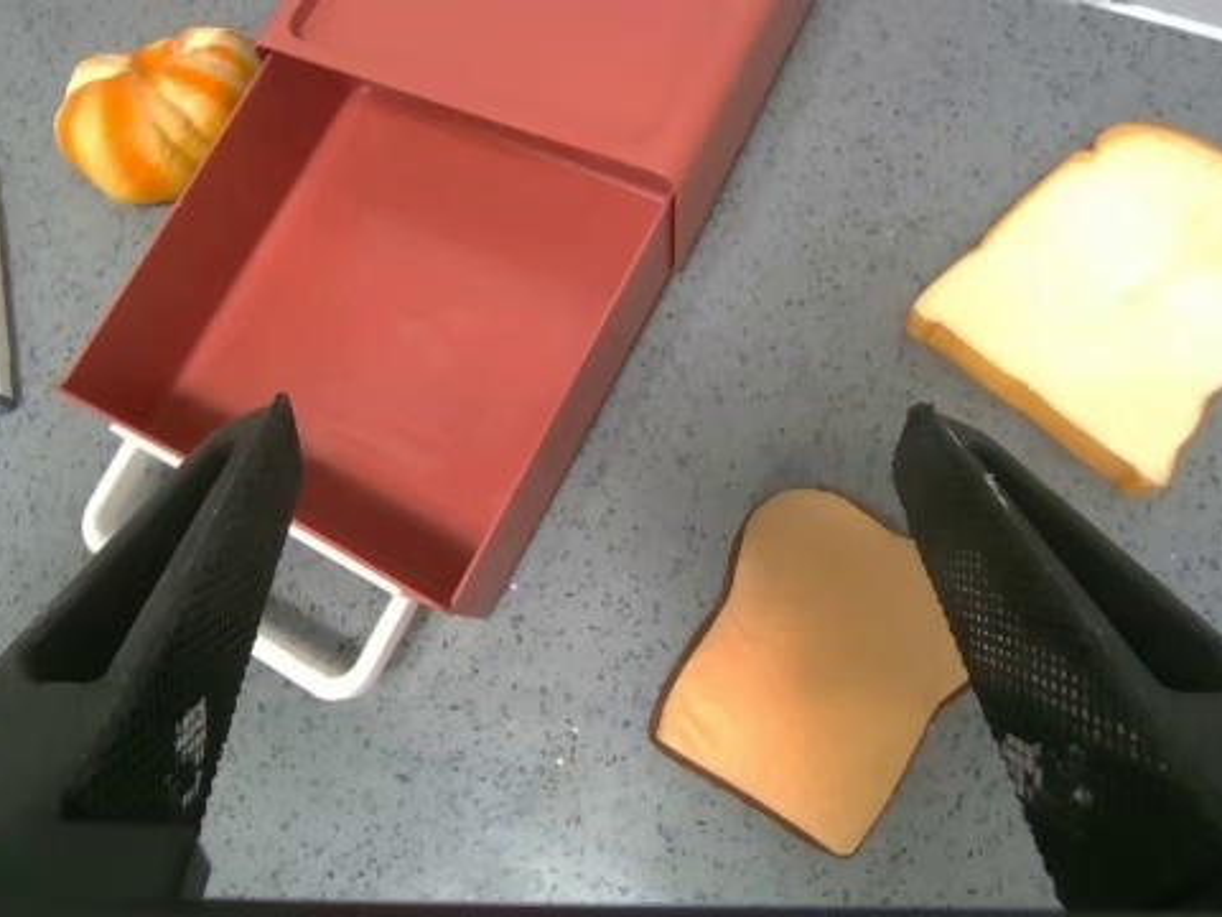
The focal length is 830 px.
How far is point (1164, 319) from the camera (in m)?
0.314
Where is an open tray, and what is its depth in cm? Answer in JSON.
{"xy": [383, 301], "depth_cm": 39.3}
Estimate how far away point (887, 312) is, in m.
0.355
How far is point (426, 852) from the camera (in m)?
0.324
